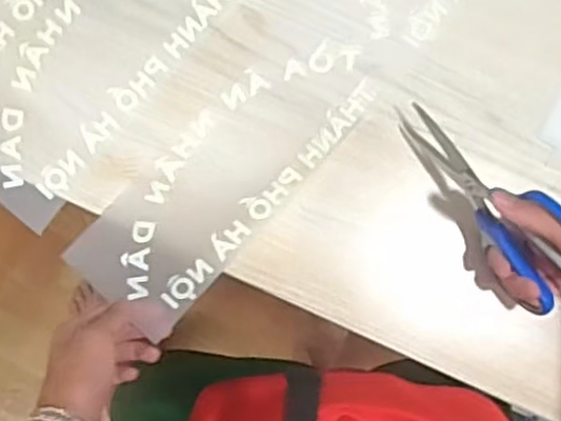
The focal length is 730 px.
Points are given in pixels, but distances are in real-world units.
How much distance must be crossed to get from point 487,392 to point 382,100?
25.5cm

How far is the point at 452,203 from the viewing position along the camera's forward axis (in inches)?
23.65

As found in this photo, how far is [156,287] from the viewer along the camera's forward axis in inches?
22.21

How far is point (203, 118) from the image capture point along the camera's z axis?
0.611 m

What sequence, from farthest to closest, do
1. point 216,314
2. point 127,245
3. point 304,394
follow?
point 216,314
point 127,245
point 304,394

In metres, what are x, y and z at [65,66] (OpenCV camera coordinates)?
(-0.181, -0.121, 0.616)

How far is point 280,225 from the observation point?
588mm

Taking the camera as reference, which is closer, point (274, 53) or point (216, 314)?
point (274, 53)

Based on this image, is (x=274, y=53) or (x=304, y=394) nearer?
(x=304, y=394)

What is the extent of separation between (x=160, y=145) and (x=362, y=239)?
18.5 centimetres

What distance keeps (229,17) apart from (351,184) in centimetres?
17.5

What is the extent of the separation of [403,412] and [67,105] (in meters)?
0.365

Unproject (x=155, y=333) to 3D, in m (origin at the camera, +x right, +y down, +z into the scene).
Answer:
(-0.094, 0.092, 0.546)

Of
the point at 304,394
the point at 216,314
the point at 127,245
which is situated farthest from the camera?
the point at 216,314

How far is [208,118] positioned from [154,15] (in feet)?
0.327

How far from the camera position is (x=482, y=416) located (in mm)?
535

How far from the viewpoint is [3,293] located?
1396mm

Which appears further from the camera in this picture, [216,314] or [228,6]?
[216,314]

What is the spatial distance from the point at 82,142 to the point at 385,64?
263 millimetres

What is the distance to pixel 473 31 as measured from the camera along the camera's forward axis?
0.613 meters

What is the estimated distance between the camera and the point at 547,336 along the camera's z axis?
1.958 feet

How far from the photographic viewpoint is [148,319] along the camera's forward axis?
547 millimetres

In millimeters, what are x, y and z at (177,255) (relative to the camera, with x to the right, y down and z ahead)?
(-82, 35, 577)
